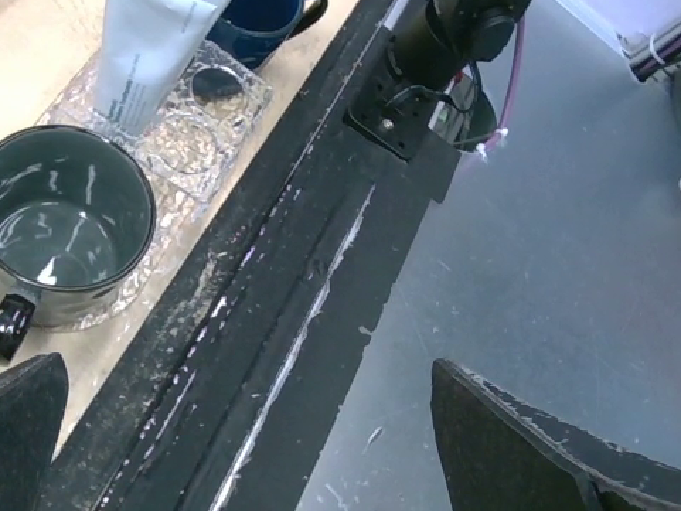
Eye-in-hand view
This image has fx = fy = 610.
I need to know which of the point at (x=298, y=490) and the point at (x=581, y=494) is farther from the camera.
Answer: The point at (x=298, y=490)
The point at (x=633, y=370) is how far from the camera, in centimetres?
Answer: About 58.7cm
Of the two, the point at (x=113, y=329) and the point at (x=305, y=71), which is closest to the camera?
Answer: The point at (x=113, y=329)
Which is closer to where the photo was taken from, the point at (x=357, y=10) or the point at (x=50, y=350)?
Answer: The point at (x=50, y=350)
